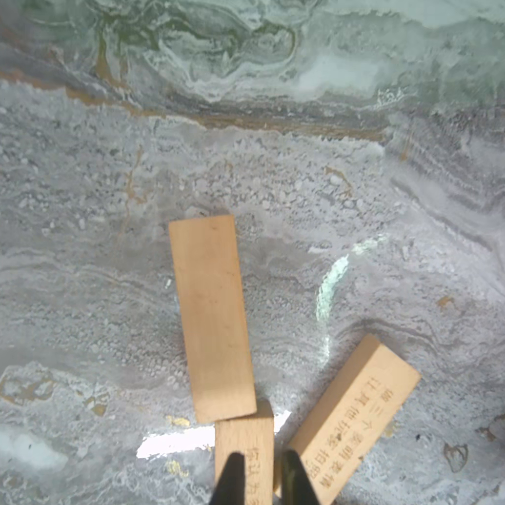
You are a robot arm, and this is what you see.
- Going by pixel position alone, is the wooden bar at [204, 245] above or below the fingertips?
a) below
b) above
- b) above
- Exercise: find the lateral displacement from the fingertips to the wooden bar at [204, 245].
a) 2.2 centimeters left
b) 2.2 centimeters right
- a) 2.2 centimeters left
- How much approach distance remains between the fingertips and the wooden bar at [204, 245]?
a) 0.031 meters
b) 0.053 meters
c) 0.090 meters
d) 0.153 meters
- b) 0.053 meters
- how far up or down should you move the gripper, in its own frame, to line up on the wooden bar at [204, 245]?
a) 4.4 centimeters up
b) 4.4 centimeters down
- a) 4.4 centimeters up
